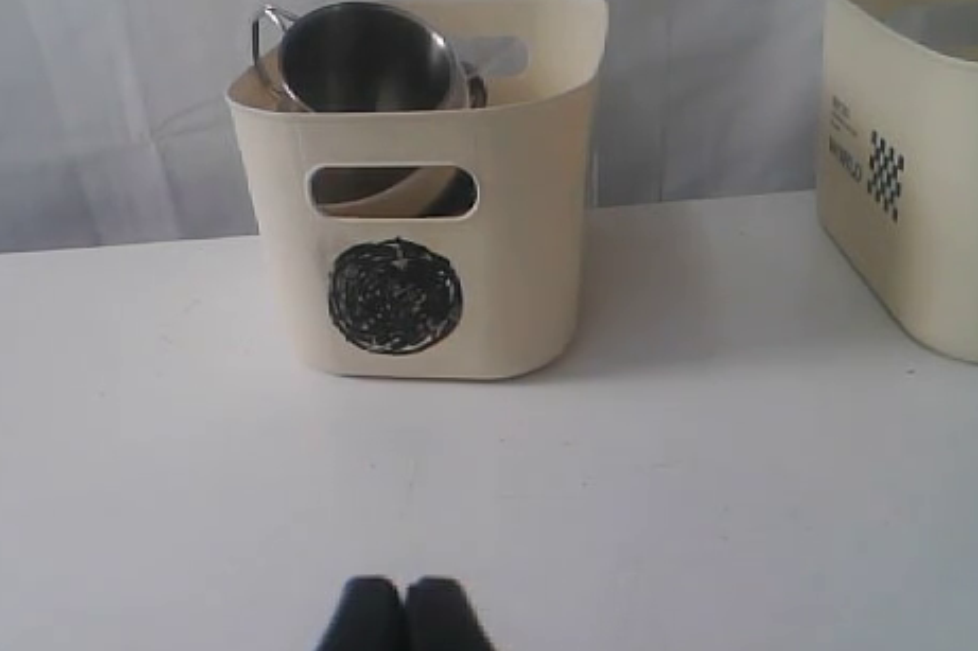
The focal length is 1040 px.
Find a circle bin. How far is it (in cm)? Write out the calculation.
Position in the image: (465, 295)
Edges: (246, 177), (583, 188)
Size in the image = √((583 - 246)² + (188 - 177)²) = 337 px
True size ≈ 15.8 cm
Depth = focal length · true size / size in the image = 1040 · 15.8 / 337 = 48.8 cm
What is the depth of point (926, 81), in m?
0.469
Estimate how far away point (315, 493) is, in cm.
45.9
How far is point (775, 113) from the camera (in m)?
0.749
